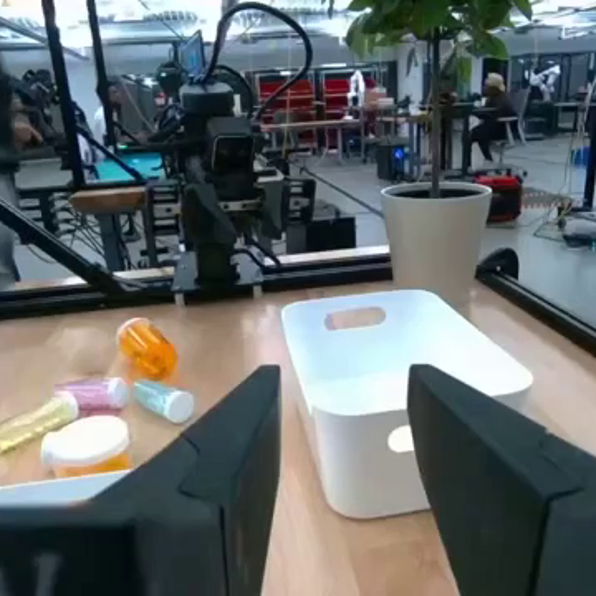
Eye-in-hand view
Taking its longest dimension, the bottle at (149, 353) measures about 7 centimeters.
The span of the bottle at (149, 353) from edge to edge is 4 centimeters.
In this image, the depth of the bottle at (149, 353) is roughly 53 centimeters.
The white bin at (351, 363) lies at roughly 50 centimeters from the camera.
